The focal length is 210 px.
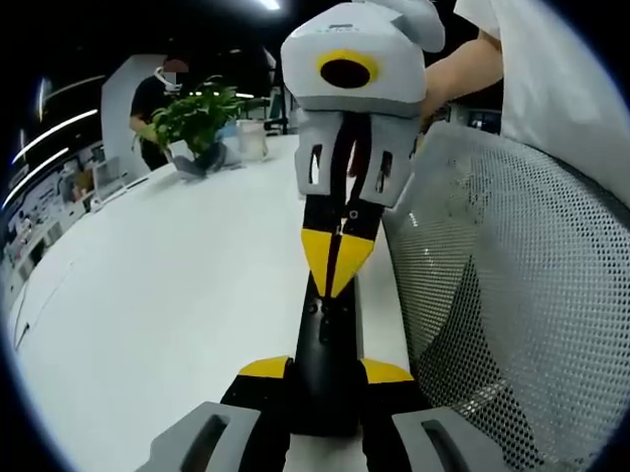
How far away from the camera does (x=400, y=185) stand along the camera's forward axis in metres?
0.116

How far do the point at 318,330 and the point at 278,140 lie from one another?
1255 millimetres

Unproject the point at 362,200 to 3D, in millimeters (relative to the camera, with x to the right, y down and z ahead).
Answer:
(28, -21, 122)

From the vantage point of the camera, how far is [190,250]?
0.757 feet

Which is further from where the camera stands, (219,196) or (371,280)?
(219,196)

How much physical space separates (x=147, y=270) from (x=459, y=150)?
0.386m

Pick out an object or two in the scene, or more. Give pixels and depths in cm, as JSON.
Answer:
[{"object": "white table", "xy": [166, 285], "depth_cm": 17.9}, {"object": "potted plant", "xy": [196, 119], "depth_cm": 49.3}, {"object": "black remote", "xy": [323, 341], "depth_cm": 11.0}]

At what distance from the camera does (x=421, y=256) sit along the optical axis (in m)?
0.198

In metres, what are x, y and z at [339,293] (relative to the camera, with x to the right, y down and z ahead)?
(0.017, 0.040, 0.145)

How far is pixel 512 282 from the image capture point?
0.325 ft

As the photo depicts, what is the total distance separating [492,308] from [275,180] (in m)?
0.435

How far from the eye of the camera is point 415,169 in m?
0.250

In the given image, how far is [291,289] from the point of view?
0.576ft

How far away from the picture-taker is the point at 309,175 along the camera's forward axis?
0.432ft

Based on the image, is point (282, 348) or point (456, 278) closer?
point (282, 348)

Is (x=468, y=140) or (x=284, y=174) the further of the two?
(x=284, y=174)

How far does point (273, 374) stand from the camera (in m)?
0.079

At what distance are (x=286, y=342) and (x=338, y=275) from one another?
0.059 meters
